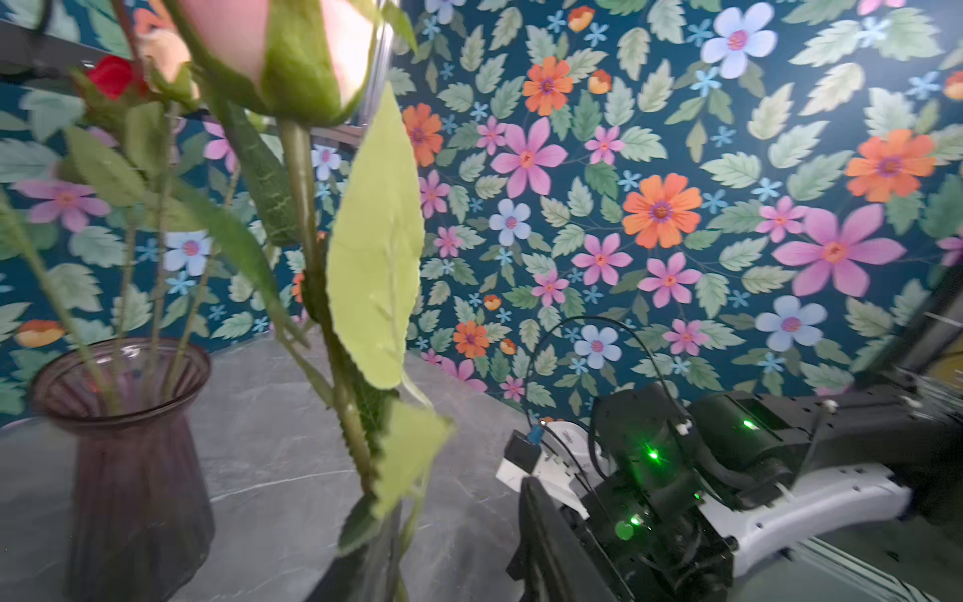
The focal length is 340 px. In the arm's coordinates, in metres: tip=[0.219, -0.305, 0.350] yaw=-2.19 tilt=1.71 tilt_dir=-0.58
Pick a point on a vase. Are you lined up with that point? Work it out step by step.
Vase: at (142, 536)
Where the gripper would land if lowered vertically: below the picture
Offset right in the picture ≈ -0.207 m
Offset up in the picture ≈ 0.127 m
Picture right, in the arm's axes = (cos(yaw), sin(yaw)) = (cos(-2.19), sin(-2.19)) = (-0.580, -0.814)
Picture up, in the arm's axes = (-sin(yaw), cos(yaw)) = (0.814, -0.580)
Move = offset right * picture right + offset up * picture up = -0.207 * (-0.580, -0.814) + 0.127 * (0.814, -0.580) = (0.223, 0.095) m
Target = tip + move = (0.219, -0.305) + (0.223, 0.095) = (0.442, -0.210) m
Length of the move = sqrt(0.223^2 + 0.095^2) = 0.242 m
Lined up (within 0.02 m)? 0.242 >= 0.02, so no
